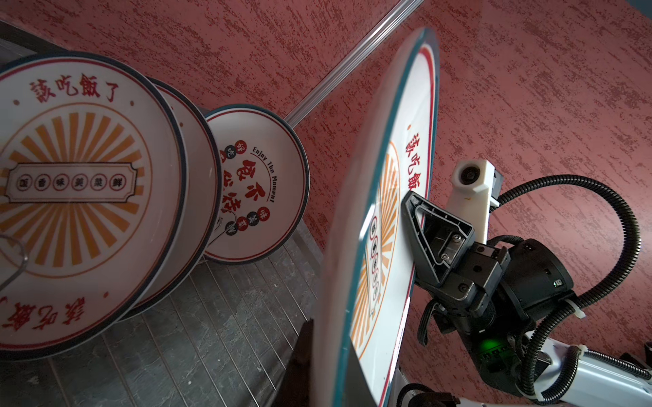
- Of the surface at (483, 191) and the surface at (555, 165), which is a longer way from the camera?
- The surface at (555, 165)
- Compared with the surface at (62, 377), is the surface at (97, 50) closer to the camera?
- No
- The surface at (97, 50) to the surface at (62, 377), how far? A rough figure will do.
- 470 mm
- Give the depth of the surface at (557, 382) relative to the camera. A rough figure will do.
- 246 mm
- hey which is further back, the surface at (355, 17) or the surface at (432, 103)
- The surface at (355, 17)
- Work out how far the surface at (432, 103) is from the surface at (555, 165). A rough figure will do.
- 652 mm
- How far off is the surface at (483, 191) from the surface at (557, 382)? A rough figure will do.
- 210 mm
